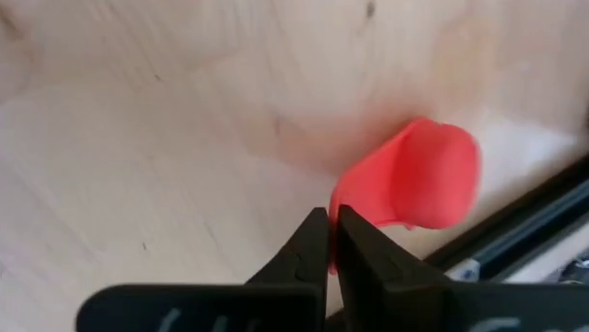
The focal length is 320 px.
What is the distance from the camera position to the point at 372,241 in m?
0.08

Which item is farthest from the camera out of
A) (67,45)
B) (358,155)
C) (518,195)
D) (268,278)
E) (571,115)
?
(518,195)

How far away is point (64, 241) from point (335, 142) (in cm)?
12.7

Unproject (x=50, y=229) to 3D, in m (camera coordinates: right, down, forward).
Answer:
(-0.096, 0.025, 0.123)

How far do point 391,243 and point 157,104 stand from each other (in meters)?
0.10

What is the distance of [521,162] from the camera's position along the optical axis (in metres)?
0.25

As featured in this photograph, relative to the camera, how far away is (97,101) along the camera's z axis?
11.0 centimetres

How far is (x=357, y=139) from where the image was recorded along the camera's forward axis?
0.548ft

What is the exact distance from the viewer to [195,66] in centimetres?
11.8

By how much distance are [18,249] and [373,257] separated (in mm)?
135

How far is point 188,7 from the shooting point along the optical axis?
0.11 metres

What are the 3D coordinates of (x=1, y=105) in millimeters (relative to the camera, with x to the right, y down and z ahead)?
(-93, -19, 100)

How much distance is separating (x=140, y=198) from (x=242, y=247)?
0.193ft

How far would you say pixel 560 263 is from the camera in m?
0.38

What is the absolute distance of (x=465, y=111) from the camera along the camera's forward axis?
0.19 metres

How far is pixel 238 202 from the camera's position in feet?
0.50

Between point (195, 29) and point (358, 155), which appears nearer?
point (195, 29)

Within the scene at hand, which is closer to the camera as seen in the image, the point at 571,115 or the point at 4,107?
the point at 4,107

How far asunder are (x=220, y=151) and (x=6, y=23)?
7.8 centimetres

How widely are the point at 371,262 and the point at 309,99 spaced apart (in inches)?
3.72

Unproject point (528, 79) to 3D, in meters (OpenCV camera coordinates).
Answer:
(0.155, -0.057, 0.206)

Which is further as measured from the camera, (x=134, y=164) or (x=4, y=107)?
(x=134, y=164)

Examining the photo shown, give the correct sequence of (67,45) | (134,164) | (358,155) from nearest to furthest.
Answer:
(67,45)
(134,164)
(358,155)
